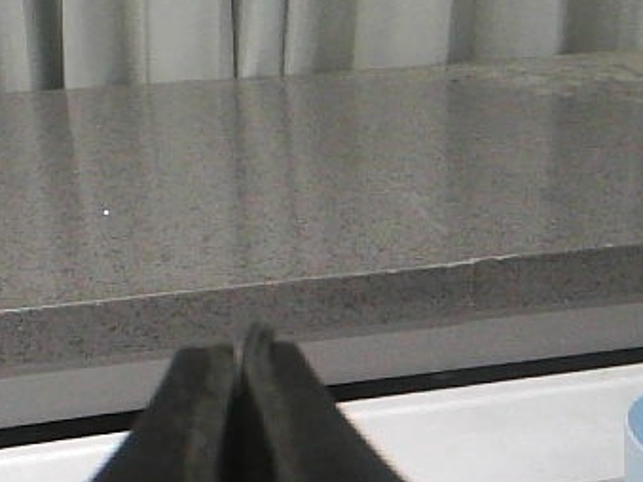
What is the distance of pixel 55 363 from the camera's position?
1.855 feet

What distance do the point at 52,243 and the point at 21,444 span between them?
13.7cm

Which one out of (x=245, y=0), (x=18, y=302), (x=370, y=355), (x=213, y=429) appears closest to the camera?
(x=213, y=429)

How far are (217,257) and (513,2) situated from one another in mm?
809

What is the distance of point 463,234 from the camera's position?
662mm

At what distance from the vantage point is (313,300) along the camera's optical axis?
595mm

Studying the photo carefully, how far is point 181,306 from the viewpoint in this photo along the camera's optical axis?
1.876 ft

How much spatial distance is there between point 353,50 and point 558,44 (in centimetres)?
27.7

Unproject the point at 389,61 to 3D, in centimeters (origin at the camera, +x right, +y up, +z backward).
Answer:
(9.1, 24.0, -124.7)

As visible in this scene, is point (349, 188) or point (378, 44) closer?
point (349, 188)

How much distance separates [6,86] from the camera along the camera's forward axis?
3.638 ft

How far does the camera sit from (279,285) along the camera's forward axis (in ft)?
1.916

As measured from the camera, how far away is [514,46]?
51.02 inches

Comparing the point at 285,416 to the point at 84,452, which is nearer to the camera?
the point at 285,416

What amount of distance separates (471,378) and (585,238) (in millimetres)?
124

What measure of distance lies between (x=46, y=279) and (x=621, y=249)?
0.380 metres

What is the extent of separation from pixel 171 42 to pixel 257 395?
107.9 cm

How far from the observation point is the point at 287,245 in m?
0.637

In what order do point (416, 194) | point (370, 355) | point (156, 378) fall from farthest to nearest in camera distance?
point (416, 194) > point (370, 355) > point (156, 378)

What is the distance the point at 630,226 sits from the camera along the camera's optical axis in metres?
0.675

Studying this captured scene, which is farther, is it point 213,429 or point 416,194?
point 416,194

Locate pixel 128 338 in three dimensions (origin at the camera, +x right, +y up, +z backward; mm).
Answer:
(-119, -61, -571)

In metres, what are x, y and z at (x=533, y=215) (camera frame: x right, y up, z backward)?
(0.153, 0.019, -0.694)
